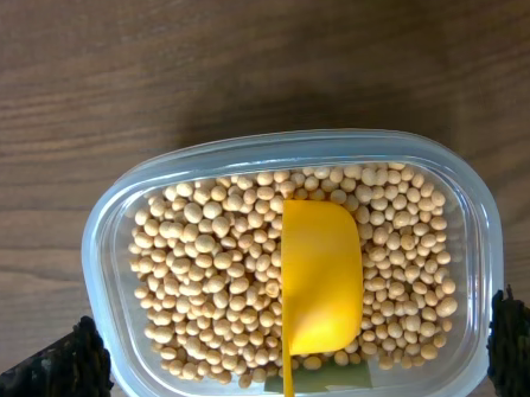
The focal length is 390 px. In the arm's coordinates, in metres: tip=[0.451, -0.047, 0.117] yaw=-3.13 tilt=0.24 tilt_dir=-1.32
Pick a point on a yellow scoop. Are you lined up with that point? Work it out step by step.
Yellow scoop: pixel (323, 275)
Spot straight below the gripper: (293, 273)
Offset right in the picture: about 0.011 m
Offset up in the picture: about -0.001 m
Picture right, in the arm's axes = (cos(yaw), sin(yaw)) = (cos(-3.13), sin(-3.13)) = (-1.000, -0.012)
Picture up, in the arm's axes = (-sin(yaw), cos(yaw)) = (0.012, -1.000)
Move = offset right * picture right + offset up * picture up = 0.011 * (-1.000, -0.012) + (-0.001) * (0.012, -1.000) = (-0.011, 0.001) m
Goal = tip + move = (0.451, -0.047) + (-0.011, 0.001) = (0.440, -0.046) m
Distance to move = sqrt((-0.011)^2 + 0.001^2) = 0.011 m
Lined up (within 0.02 m)? 0.011 < 0.02, so yes
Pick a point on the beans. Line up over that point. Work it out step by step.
Beans: pixel (206, 281)
Spot straight below the gripper: (293, 273)
Offset right in the picture: about -0.037 m
Offset up in the picture: about -0.010 m
Picture right, in the arm's axes = (cos(yaw), sin(yaw)) = (cos(-3.13), sin(-3.13)) = (-1.000, -0.012)
Picture up, in the arm's axes = (-sin(yaw), cos(yaw)) = (0.012, -1.000)
Move = offset right * picture right + offset up * picture up = -0.037 * (-1.000, -0.012) + (-0.010) * (0.012, -1.000) = (0.037, 0.010) m
Goal = tip + move = (0.451, -0.047) + (0.037, 0.010) = (0.488, -0.037) m
Distance to move = sqrt(0.037^2 + 0.010^2) = 0.038 m
Already lined up (within 0.02 m)? 0.038 >= 0.02, so no
